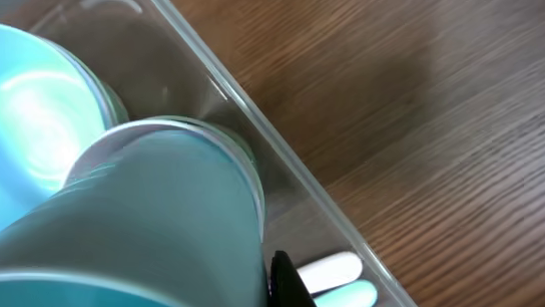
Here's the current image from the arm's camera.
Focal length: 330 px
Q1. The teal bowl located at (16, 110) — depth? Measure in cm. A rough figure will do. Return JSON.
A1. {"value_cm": 20}

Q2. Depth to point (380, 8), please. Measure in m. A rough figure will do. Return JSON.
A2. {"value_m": 0.21}

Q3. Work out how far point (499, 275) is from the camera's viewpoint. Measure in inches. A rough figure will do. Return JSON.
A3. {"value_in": 9}

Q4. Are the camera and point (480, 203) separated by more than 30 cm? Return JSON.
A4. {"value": false}

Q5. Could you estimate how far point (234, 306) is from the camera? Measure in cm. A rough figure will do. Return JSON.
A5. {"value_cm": 6}

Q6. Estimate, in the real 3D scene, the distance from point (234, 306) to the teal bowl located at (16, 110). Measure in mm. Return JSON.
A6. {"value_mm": 217}

